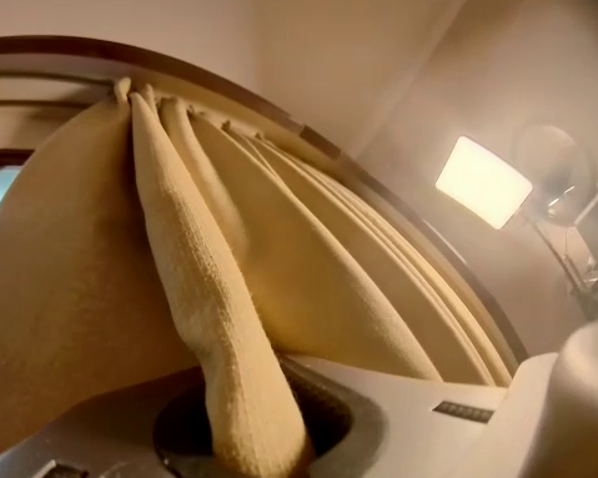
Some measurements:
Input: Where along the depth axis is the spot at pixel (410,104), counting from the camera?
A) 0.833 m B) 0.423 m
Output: A
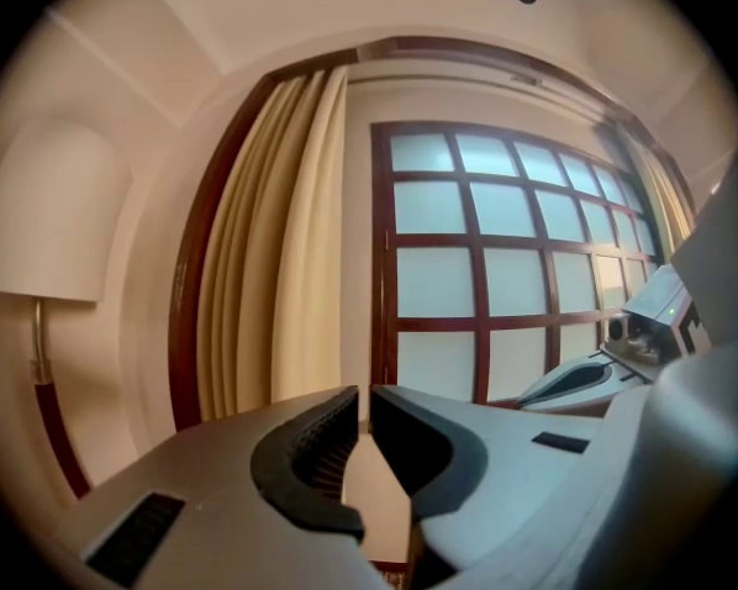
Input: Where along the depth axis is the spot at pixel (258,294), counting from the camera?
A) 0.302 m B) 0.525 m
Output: A
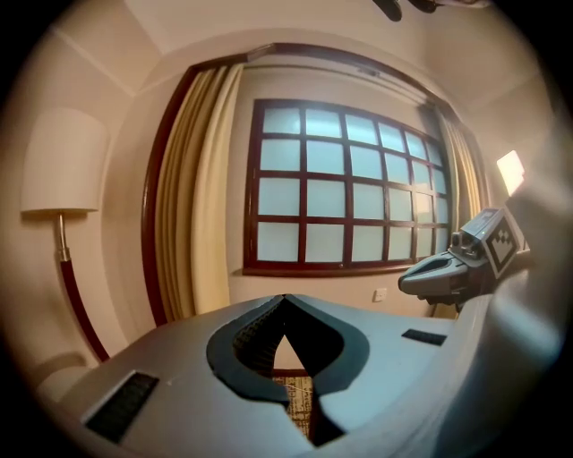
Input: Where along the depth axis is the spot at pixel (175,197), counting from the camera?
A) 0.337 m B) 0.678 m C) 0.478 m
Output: C
